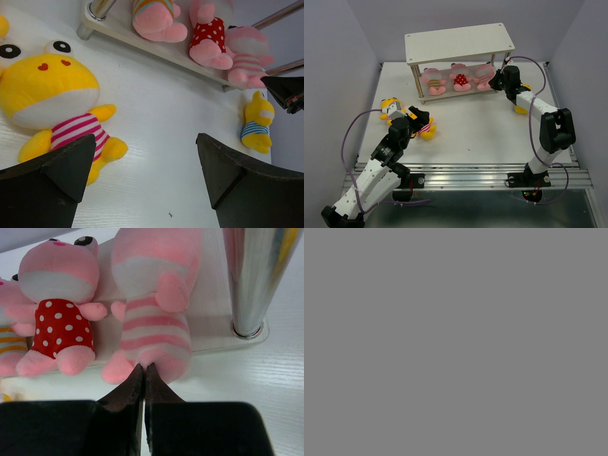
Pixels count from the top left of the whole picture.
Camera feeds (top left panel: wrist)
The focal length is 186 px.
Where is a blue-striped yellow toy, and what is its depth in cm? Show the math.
Position in the image: (257, 121)
Edge pixels: (255, 149), (260, 91)
Size in pixels = √((260 − 255)² + (149 − 91)²) = 58 px
Physical size ≈ 20.0 cm
Distance = focal length × physical size ÷ size in pixels = 186 × 20.0 ÷ 58 = 64.1 cm
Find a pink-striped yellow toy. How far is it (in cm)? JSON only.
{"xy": [52, 90], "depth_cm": 20.8}
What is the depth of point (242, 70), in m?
0.444
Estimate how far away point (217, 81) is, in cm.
58.9
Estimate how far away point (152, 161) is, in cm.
37.8
